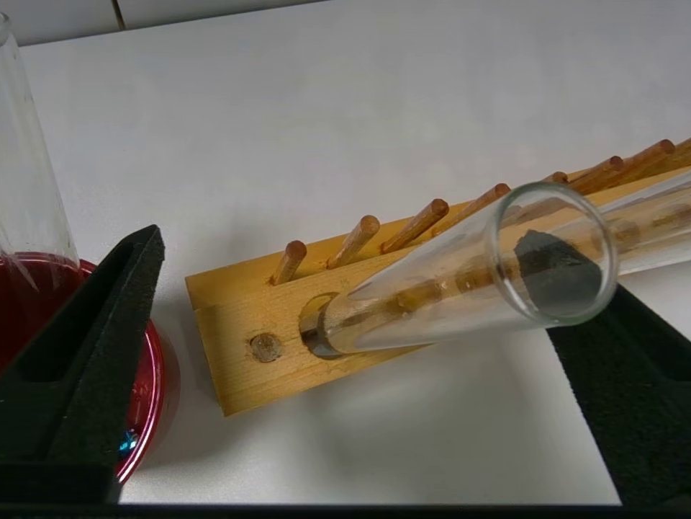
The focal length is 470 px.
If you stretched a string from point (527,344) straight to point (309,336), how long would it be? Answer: 162 millimetres
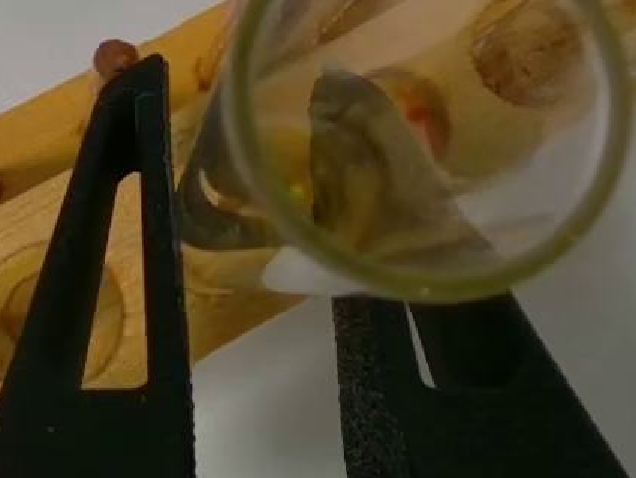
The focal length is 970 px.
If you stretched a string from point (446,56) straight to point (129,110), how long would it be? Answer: 51 millimetres
